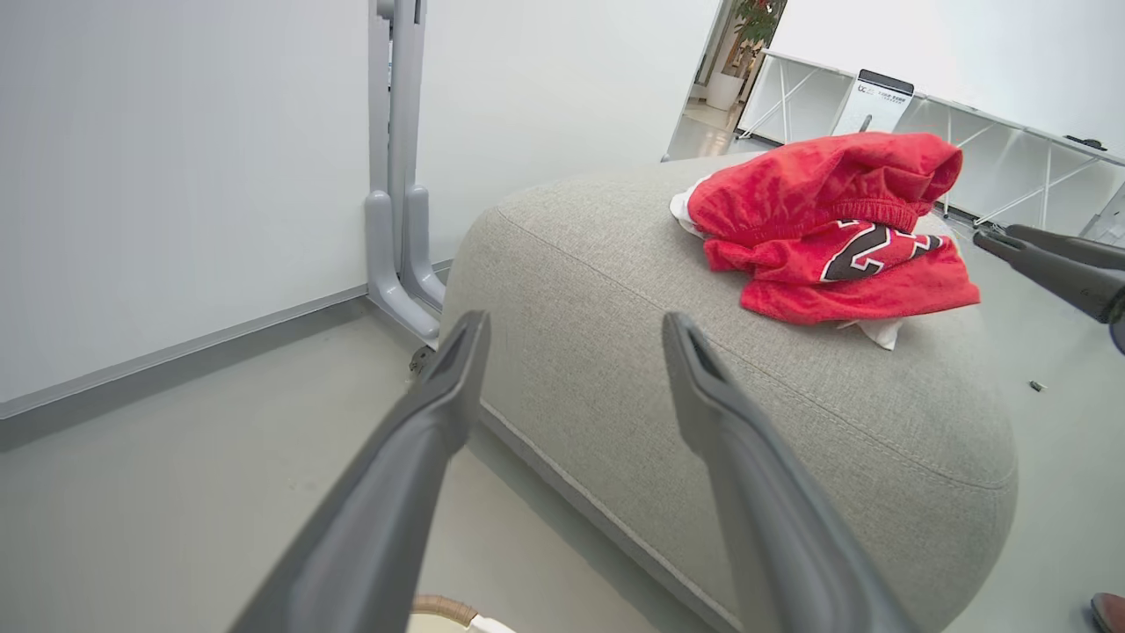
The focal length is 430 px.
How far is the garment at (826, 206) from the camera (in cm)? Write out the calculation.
Physical span ≈ 14.2 cm
Edges: (818, 139), (841, 320)
Span in the image = √((841 − 818)² + (320 − 139)²) = 182 px
Distance = focal length × physical span ÷ span in the image = 430 × 14.2 ÷ 182 = 33.5 cm
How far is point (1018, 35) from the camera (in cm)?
225.1
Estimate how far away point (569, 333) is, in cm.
38.7
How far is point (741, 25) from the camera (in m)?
4.070
